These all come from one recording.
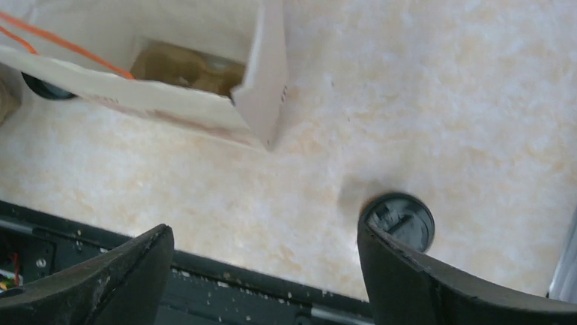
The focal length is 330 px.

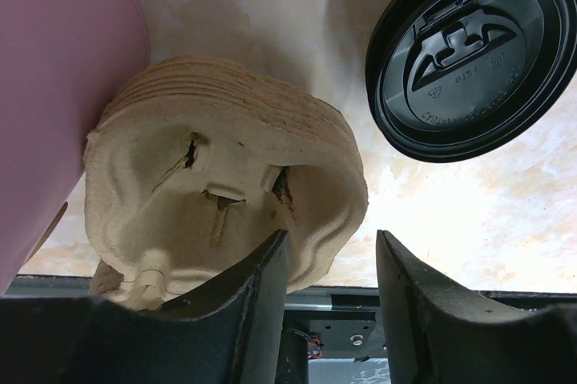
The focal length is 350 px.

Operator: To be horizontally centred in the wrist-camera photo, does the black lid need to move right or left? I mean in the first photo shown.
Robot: Left
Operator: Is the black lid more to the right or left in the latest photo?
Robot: Right
